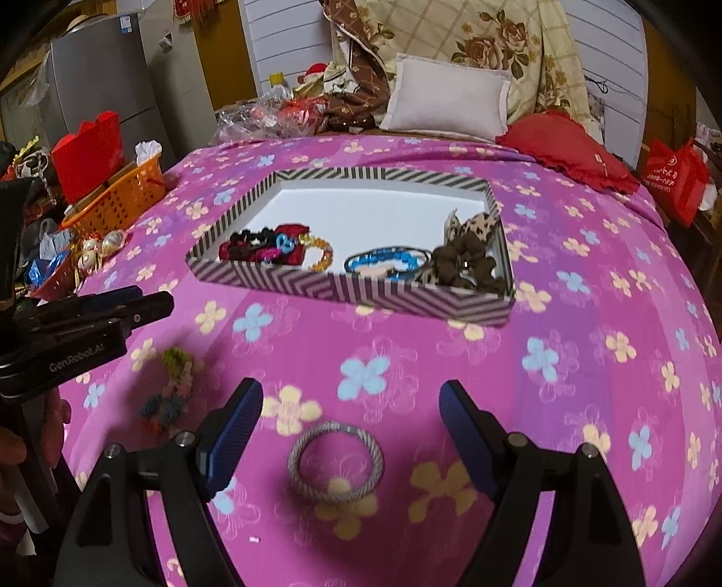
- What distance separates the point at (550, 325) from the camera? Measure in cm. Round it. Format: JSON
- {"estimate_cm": 20}
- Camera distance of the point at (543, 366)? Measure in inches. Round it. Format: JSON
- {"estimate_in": 7}
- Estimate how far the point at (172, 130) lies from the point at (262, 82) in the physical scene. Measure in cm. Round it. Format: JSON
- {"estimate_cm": 84}
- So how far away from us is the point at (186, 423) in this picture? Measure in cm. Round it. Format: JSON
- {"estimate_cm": 18}
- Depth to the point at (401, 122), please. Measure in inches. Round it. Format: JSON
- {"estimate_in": 28}
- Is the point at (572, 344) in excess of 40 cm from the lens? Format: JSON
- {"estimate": false}
